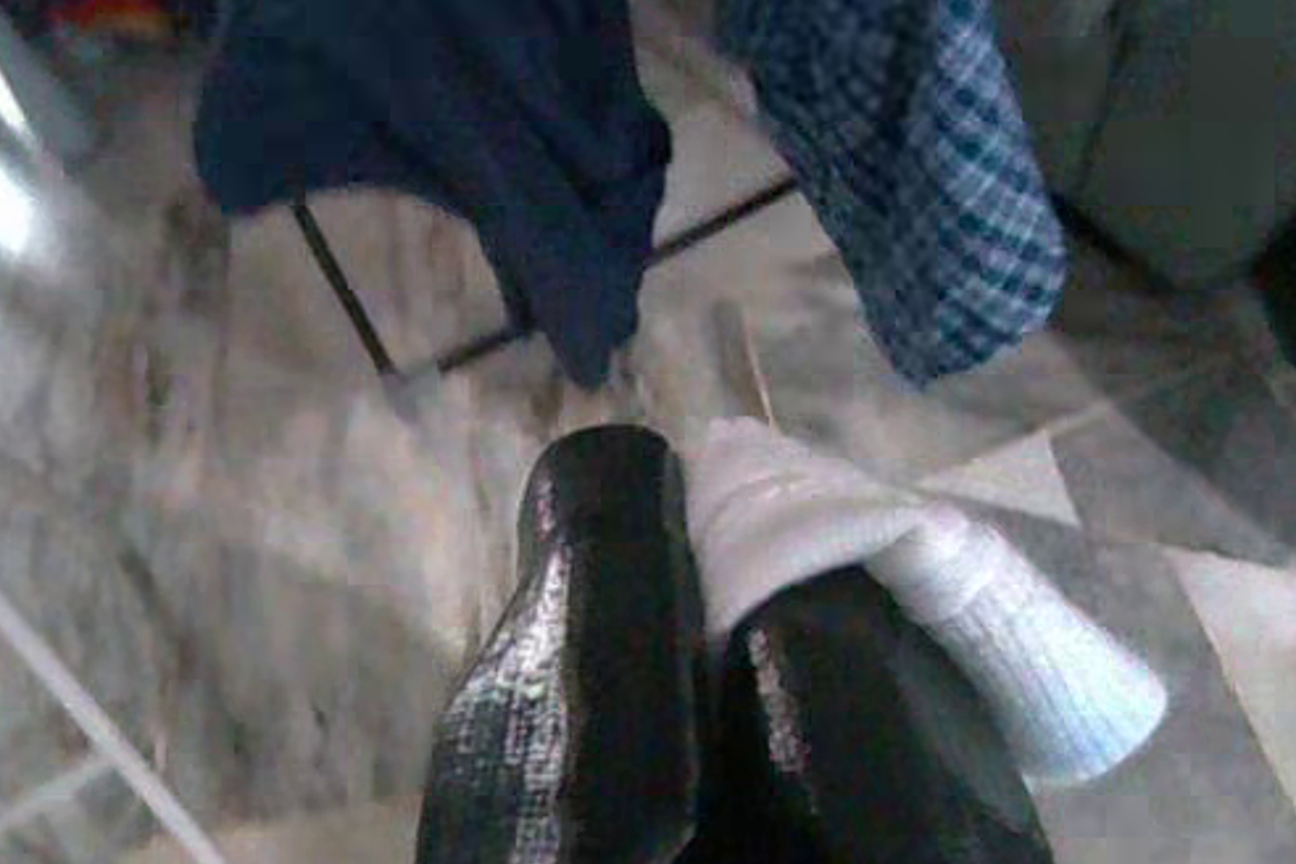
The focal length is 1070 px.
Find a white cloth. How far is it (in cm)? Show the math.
Location: (920, 588)
Opposite edges: (688, 508), (1161, 721)
Size in pixels = √((1161 - 688)² + (721 - 508)²) = 519 px
Real size ≈ 3.5 cm
Depth = focal length × real size / size in pixels = 1070 × 3.5 / 519 = 7.2 cm
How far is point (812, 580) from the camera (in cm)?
6.6
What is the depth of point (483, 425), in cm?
99.2
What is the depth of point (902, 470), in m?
0.91
